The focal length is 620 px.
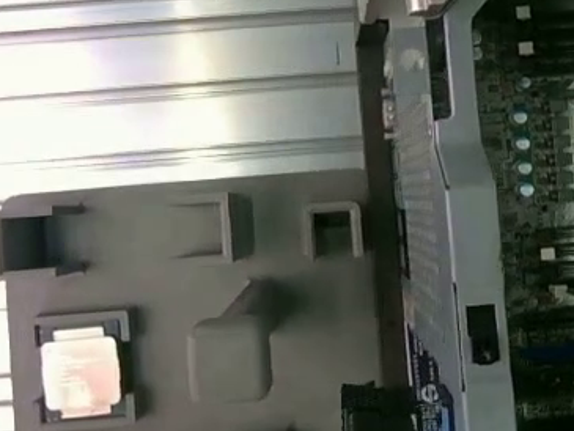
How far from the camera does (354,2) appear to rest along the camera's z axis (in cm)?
36.9

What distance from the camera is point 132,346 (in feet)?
1.236

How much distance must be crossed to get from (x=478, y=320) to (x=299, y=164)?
19.1cm

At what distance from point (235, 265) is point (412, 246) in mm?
118

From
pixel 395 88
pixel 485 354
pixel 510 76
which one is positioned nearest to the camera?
pixel 485 354

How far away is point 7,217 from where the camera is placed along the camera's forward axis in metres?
0.345

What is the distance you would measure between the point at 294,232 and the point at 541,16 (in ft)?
0.629

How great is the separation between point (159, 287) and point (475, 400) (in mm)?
219

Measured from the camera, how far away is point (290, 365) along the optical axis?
0.371 m

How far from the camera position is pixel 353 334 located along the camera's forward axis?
1.208 feet

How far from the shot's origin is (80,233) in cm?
37.8

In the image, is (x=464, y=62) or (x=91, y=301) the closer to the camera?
(x=464, y=62)

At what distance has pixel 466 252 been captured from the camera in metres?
0.203

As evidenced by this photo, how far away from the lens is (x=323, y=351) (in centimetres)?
37.0

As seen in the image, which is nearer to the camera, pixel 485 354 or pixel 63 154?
pixel 485 354

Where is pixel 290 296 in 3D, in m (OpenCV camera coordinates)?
(0.002, 0.047, 0.370)

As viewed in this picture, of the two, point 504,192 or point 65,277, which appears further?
point 65,277

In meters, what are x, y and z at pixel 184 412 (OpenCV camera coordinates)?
(-0.059, 0.115, 0.376)

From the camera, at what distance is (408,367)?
35.6 cm

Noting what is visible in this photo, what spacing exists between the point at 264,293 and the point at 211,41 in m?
0.154

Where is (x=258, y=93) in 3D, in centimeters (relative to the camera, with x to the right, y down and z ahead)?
(-1.7, -7.4, 37.5)

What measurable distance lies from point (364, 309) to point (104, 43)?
223 mm

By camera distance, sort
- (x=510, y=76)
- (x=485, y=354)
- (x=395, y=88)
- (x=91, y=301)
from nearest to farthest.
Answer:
(x=485, y=354)
(x=395, y=88)
(x=510, y=76)
(x=91, y=301)
